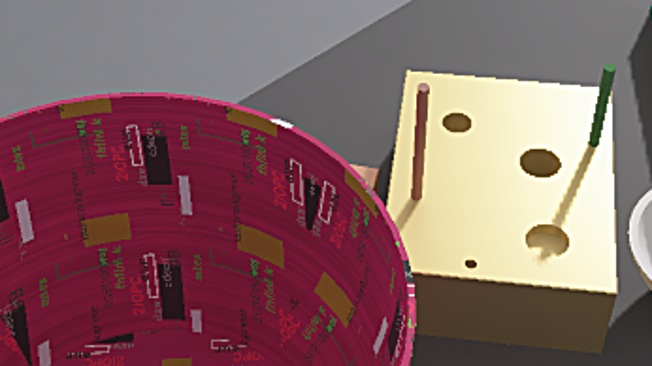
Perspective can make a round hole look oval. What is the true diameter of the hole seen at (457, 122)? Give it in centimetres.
1.4 centimetres
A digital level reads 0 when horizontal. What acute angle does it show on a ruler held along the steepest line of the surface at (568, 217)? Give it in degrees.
1°
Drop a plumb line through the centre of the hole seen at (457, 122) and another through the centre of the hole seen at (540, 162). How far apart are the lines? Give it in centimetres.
4.4 centimetres
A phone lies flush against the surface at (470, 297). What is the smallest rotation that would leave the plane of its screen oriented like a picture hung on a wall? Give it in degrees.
0°
